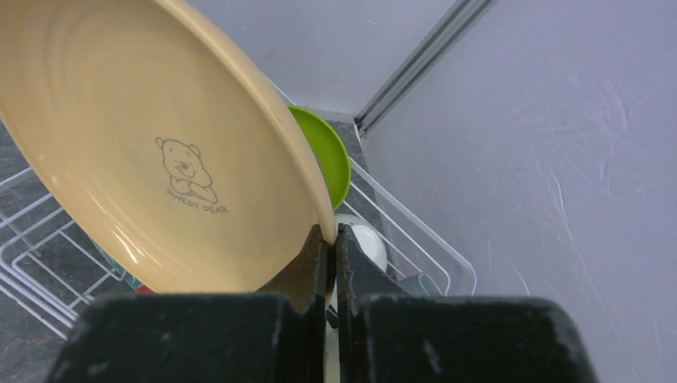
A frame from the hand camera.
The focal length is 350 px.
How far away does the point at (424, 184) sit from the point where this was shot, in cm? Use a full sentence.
The point at (424, 184) appears at a camera distance of 53.4 centimetres.

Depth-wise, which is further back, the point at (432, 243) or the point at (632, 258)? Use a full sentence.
Of the point at (432, 243) and the point at (632, 258), the more distant from the viewpoint is the point at (432, 243).

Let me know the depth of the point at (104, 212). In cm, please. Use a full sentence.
From the viewpoint of this photo, the point at (104, 212) is 22.0 centimetres away.

